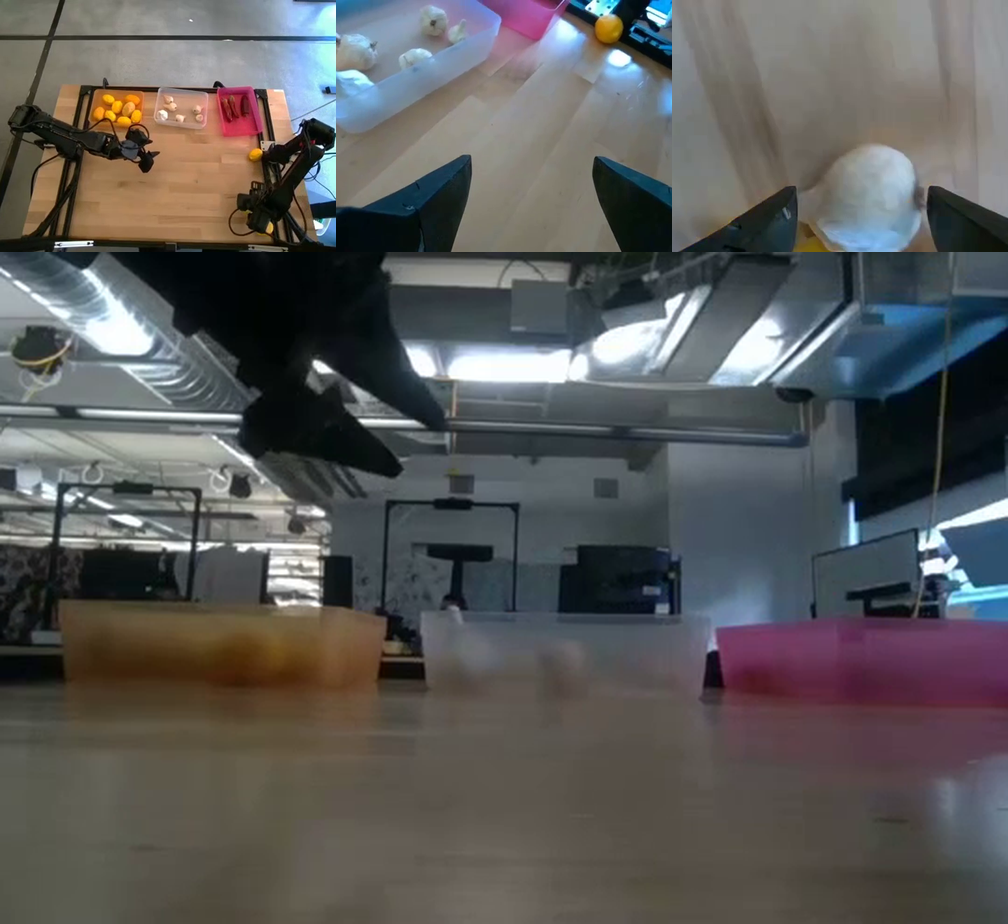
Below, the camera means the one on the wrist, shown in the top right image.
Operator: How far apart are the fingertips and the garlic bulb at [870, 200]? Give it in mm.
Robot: About 8 millimetres.
